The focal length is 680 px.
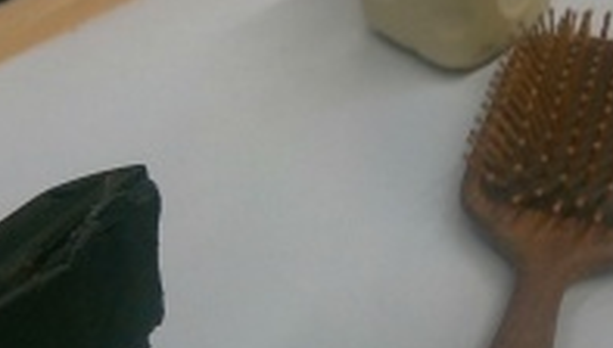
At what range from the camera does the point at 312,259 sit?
0.276 m

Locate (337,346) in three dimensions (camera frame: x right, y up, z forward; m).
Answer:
(0.012, -0.063, 0.248)

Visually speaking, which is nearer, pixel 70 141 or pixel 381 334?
pixel 381 334

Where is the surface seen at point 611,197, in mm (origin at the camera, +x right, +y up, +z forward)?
(114, -9, 238)

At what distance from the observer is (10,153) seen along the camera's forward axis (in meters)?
0.350

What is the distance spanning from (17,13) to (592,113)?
0.372 metres

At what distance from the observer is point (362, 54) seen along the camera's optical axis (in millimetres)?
357

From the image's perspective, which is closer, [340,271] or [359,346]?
[359,346]

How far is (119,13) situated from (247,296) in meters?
0.222

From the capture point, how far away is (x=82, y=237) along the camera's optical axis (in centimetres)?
7.8

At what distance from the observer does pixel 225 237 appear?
29.1 centimetres

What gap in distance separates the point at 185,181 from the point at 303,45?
10.5 cm

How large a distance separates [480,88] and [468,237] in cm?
9.1

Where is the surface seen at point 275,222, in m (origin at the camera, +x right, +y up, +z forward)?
(-0.012, -0.020, 0.292)

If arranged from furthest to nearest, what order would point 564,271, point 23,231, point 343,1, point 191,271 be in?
point 343,1, point 191,271, point 564,271, point 23,231

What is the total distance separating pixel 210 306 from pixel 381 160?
0.097m

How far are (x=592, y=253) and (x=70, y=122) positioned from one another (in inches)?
10.12

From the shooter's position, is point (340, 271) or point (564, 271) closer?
point (564, 271)

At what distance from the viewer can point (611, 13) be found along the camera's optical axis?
0.345 meters

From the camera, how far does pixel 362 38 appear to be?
0.365 metres

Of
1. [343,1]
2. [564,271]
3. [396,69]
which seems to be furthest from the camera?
[343,1]

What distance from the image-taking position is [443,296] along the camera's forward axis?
0.252 m

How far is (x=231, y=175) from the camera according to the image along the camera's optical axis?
1.034 ft
